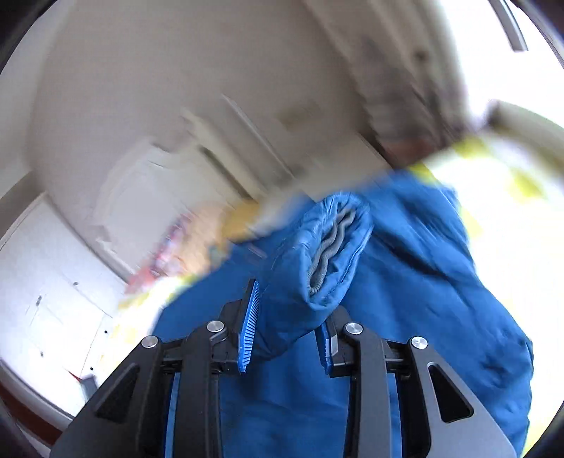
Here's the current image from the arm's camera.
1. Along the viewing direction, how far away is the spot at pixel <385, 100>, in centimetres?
49.9
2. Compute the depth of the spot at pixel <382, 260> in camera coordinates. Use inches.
6.7
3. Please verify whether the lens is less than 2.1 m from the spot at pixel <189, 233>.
yes
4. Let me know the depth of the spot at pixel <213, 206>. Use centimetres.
109.6
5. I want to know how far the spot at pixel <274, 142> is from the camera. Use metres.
0.921
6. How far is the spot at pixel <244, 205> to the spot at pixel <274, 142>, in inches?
12.8
